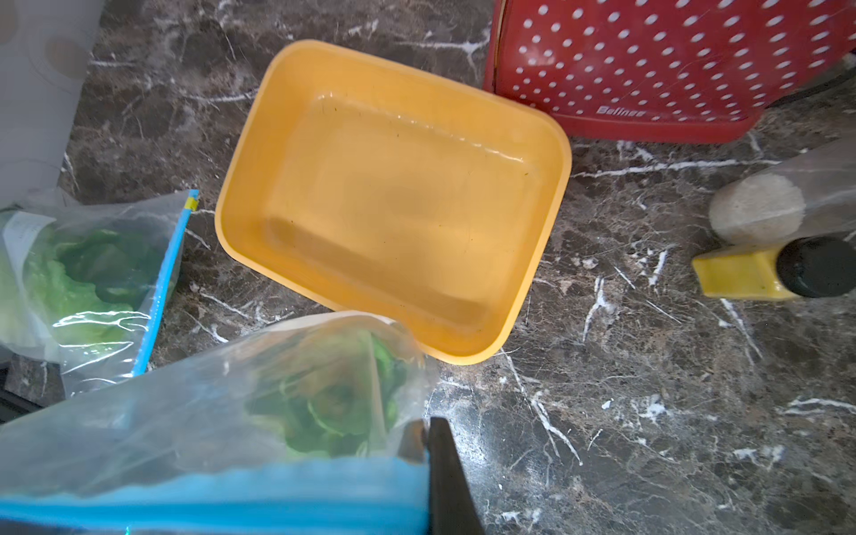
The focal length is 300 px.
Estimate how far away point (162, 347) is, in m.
0.431
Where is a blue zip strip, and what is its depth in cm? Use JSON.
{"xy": [158, 302], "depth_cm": 33.9}
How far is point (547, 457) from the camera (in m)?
0.340
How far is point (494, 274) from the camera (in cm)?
35.8
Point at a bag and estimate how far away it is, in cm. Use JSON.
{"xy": [87, 261], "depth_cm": 33.9}
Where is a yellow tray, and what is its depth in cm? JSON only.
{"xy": [397, 179], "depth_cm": 38.1}
